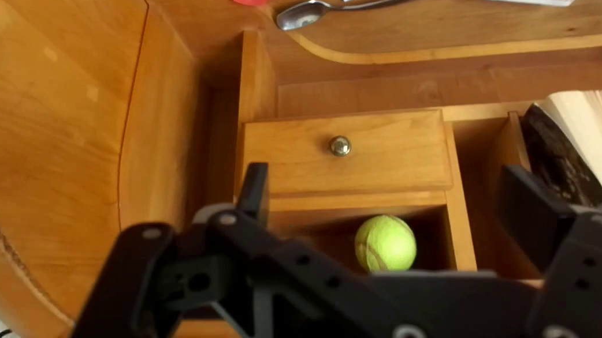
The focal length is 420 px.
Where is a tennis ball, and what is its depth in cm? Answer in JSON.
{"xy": [383, 239], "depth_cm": 41.0}
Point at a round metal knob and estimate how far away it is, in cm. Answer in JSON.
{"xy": [340, 146], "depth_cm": 40.4}
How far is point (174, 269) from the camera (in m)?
0.106
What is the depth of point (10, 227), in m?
0.275
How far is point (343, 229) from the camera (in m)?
0.486
